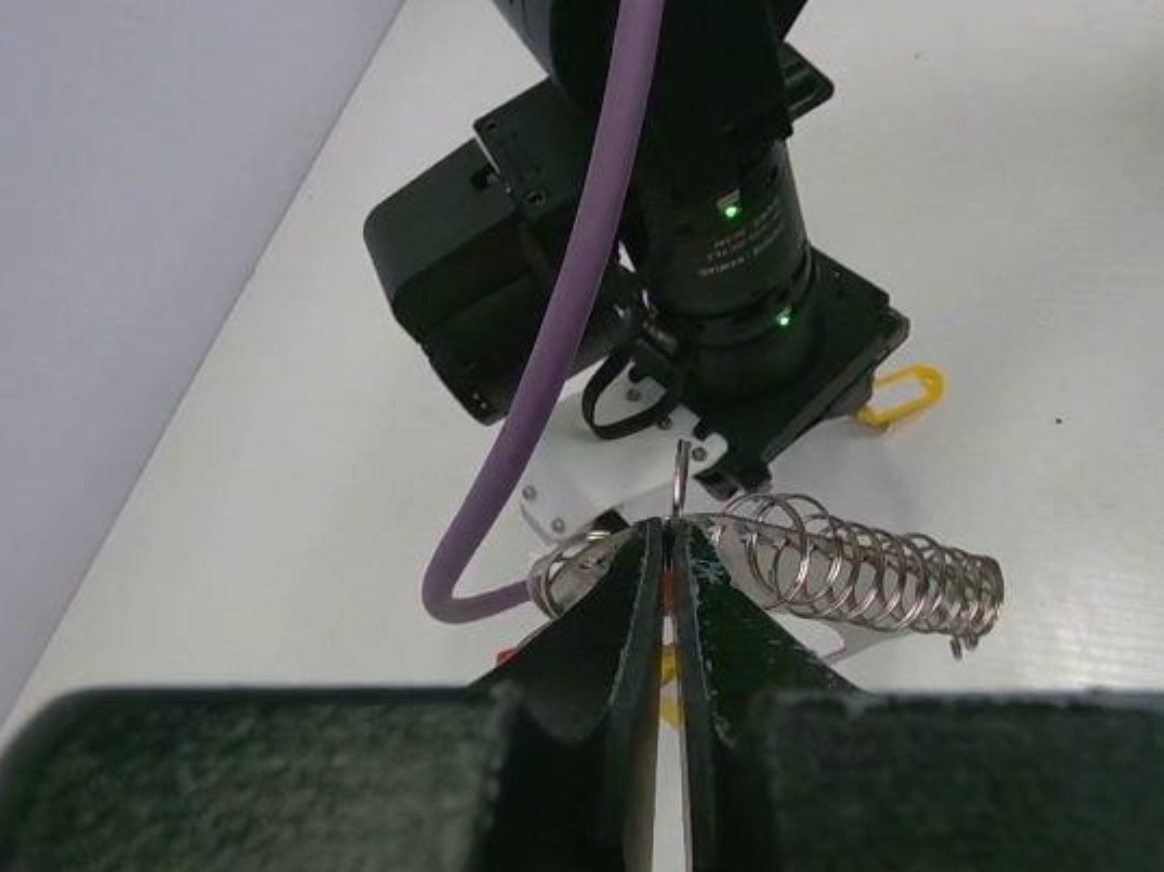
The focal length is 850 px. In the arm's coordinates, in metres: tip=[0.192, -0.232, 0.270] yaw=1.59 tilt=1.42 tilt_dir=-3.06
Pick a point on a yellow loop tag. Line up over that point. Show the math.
Yellow loop tag: at (929, 379)
Spot straight below the gripper: (902, 769)
Gap right in the image ≈ 0.040 m
Gap up in the image ≈ 0.183 m
Image right, in the arm's axes = (cos(yaw), sin(yaw)) = (cos(1.59), sin(1.59)) = (-0.019, 1.000)
Image up, in the arm's axes = (-sin(yaw), cos(yaw)) = (-1.000, -0.019)
Move = gap right × image right + gap up × image up = 0.040 × (-0.019, 1.000) + 0.183 × (-1.000, -0.019) = (-0.184, 0.037) m
New position = tip + move = (0.192, -0.232) + (-0.184, 0.037) = (0.008, -0.195) m
Distance to move = √((-0.184)² + 0.037²) = 0.188 m
Lined up before the move (within 0.02 m)? 0.188 ≥ 0.02, so no
